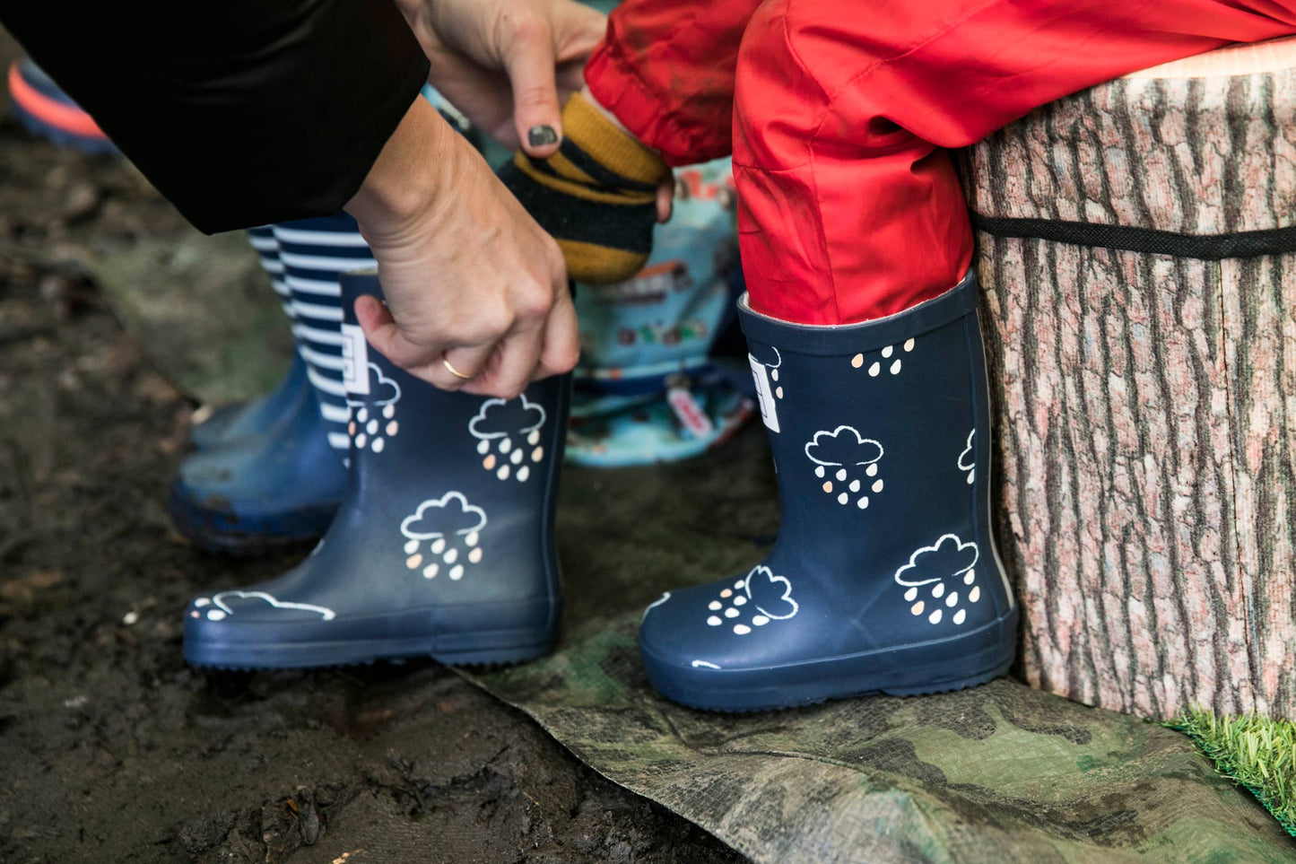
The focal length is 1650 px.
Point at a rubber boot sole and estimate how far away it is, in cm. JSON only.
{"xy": [387, 643], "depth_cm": 81.7}
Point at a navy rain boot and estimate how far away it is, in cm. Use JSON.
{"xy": [856, 523], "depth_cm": 73.6}
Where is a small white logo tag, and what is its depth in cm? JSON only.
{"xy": [765, 395], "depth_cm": 73.7}
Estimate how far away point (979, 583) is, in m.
0.756
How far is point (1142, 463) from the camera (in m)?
0.716
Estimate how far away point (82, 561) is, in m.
0.986
